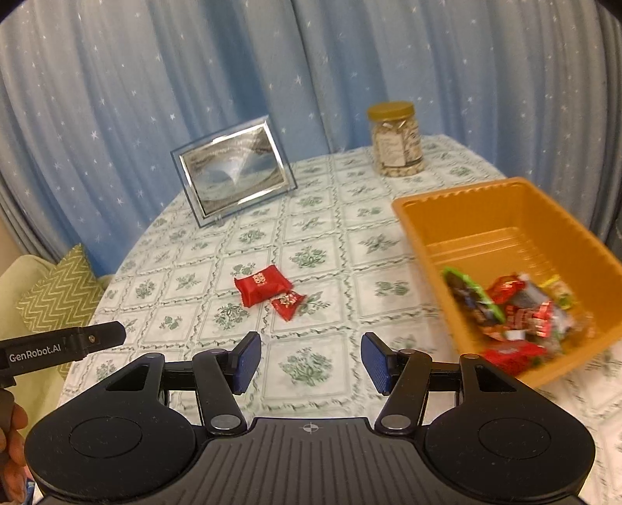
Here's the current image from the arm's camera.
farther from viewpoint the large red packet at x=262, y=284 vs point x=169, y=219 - Point x=169, y=219
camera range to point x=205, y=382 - 0.073m
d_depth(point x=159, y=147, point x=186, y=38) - 0.206m
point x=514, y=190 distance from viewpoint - 0.322m
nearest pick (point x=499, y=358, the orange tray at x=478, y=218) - Point x=499, y=358
